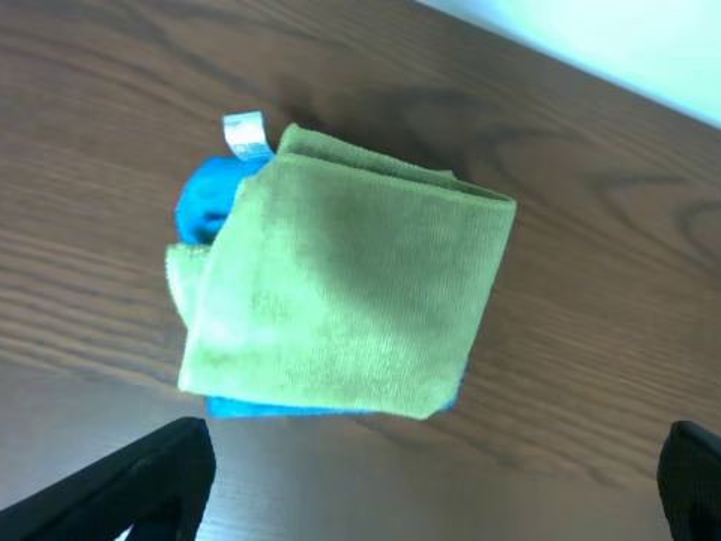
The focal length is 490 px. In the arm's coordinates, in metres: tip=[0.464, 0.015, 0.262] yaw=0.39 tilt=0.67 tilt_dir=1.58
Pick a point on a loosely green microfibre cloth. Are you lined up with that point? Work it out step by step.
Loosely green microfibre cloth: at (332, 292)
Where the gripper would land if lowered straight down: (336, 383)
Gap right in the image ≈ -0.006 m
Gap up in the image ≈ 0.046 m
Image right, in the arm's axes = (cos(yaw), sin(yaw)) = (cos(0.39), sin(0.39)) = (0.925, 0.380)
Image up, in the arm's axes = (-sin(yaw), cos(yaw)) = (-0.380, 0.925)
Move = gap right × image right + gap up × image up = -0.006 × (0.925, 0.380) + 0.046 × (-0.380, 0.925) = (-0.023, 0.040) m
New position = tip + move = (0.464, 0.015) + (-0.023, 0.040) = (0.441, 0.055) m
Length of the move = √((-0.023)² + 0.040²) = 0.046 m
Lined up (within 0.02 m)? 0.046 ≥ 0.02, so no
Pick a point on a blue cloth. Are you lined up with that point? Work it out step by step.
Blue cloth: at (212, 185)
Where the gripper would land if lowered straight down: (336, 383)
Gap right in the image ≈ -0.071 m
Gap up in the image ≈ 0.105 m
Image right, in the arm's axes = (cos(yaw), sin(yaw)) = (cos(0.39), sin(0.39)) = (0.925, 0.380)
Image up, in the arm's axes = (-sin(yaw), cos(yaw)) = (-0.380, 0.925)
Move = gap right × image right + gap up × image up = -0.071 × (0.925, 0.380) + 0.105 × (-0.380, 0.925) = (-0.106, 0.070) m
New position = tip + move = (0.464, 0.015) + (-0.106, 0.070) = (0.358, 0.085) m
Length of the move = √((-0.106)² + 0.070²) = 0.127 m
Lined up (within 0.02 m)? 0.127 ≥ 0.02, so no
